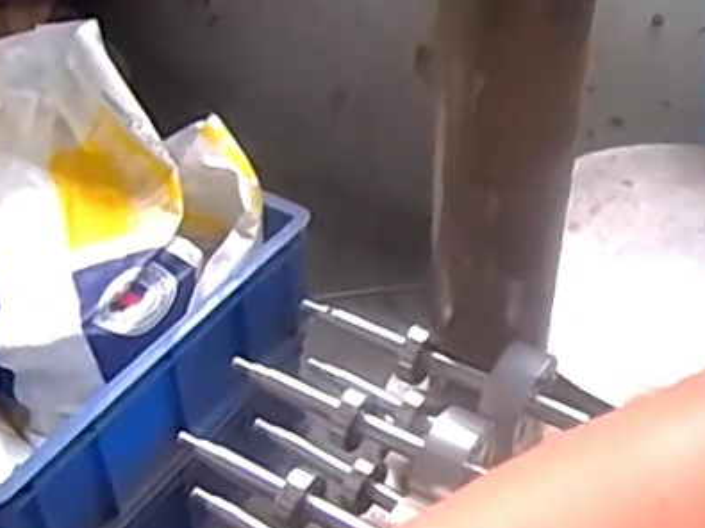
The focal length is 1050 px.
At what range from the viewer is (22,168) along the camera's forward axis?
3.393 ft

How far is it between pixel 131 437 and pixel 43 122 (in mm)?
340

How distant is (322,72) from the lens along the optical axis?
4.512 feet

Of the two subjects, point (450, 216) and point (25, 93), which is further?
point (25, 93)

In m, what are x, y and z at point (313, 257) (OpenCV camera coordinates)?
(-0.058, -0.010, 1.549)

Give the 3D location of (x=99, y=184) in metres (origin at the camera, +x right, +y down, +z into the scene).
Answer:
(-0.250, -0.079, 1.033)

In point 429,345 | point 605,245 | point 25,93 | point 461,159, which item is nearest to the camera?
point 461,159

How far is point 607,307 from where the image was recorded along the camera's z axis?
25.86 inches

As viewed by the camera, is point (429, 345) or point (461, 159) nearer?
point (461, 159)

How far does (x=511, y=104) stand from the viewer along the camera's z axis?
1.487 feet

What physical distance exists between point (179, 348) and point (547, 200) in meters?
0.482

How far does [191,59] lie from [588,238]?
2.878 feet

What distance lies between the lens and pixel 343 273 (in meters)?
1.548

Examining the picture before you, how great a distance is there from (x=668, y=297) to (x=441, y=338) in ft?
0.626

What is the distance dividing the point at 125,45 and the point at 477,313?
3.348ft

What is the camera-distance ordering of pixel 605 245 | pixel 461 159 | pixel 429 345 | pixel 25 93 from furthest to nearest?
pixel 25 93 > pixel 605 245 > pixel 429 345 > pixel 461 159

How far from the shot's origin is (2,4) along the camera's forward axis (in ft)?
3.765

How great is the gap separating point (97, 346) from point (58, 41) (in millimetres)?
302

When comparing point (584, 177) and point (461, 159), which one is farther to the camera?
point (584, 177)

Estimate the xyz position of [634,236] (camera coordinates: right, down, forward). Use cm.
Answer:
(18.7, -1.9, 69.7)

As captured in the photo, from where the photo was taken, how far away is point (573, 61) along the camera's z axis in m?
0.437

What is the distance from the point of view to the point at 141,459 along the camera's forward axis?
90.9 centimetres

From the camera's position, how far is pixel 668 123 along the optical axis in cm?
109.7
